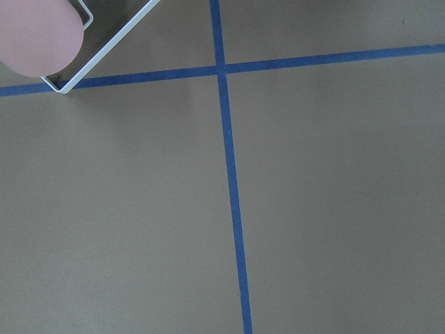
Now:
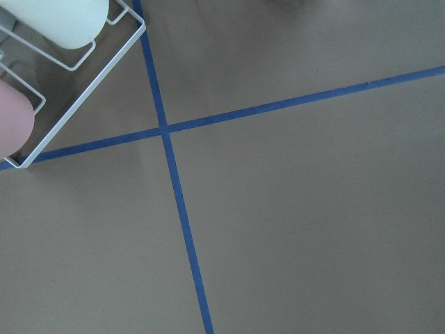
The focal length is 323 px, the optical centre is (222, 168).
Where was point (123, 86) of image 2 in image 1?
[181, 13]
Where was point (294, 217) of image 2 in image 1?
[350, 184]
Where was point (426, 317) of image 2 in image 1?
out of view
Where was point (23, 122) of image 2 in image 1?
[74, 36]
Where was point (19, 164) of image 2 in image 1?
[58, 88]
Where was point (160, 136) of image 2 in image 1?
[215, 76]
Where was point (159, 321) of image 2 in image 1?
[193, 274]
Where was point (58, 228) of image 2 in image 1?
[95, 164]
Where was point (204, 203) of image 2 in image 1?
[255, 157]
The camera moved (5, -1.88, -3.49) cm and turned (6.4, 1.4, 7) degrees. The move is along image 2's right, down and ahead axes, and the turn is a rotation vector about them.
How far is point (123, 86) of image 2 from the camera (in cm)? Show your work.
Same point in image 1: (181, 13)
Lens distortion: small
Corrected for the turn = (181, 13) rotated by (-6.4, -1.4, -7) degrees = (159, 61)
Parallax in x = 159 − 123 = 36 px
Pixels from centre = 159 − 222 = -63 px
Depth = (focal length × move right − pixels from centre × move ahead) / parallax = (323 × 5 − (-63) × (-3.49)) / 36 = (1615 − 219.87) / 36 = 1395.13 / 36 = 38.8 cm
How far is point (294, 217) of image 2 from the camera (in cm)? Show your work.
Same point in image 1: (350, 184)
Lens distortion: small
Corrected for the turn = (350, 184) rotated by (-6.4, -1.4, -7) degrees = (345, 205)
Parallax in x = 345 − 294 = 51 px
Pixels from centre = 345 − 222 = 123 px
Depth = (focal length × move right − pixels from centre × move ahead) / parallax = (323 × 5 − 123 × (-3.49)) / 51 = (1615 − (-429.27)) / 51 = 2044.27 / 51 = 40.1 cm
